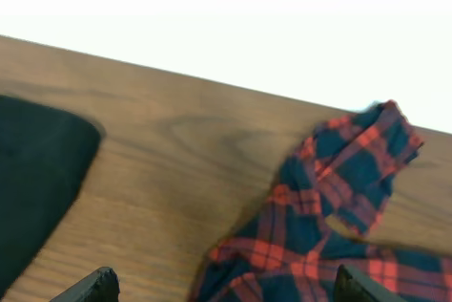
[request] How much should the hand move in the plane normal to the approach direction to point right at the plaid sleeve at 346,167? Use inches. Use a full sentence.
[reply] The sideways and vertical offset from the gripper's axis to the plaid sleeve at 346,167 is 5.7 inches right and 3.1 inches down.
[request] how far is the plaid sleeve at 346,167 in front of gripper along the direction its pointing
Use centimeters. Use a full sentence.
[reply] The axial distance from the jaws to the plaid sleeve at 346,167 is 24.8 centimeters.
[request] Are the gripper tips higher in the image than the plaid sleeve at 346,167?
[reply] No.
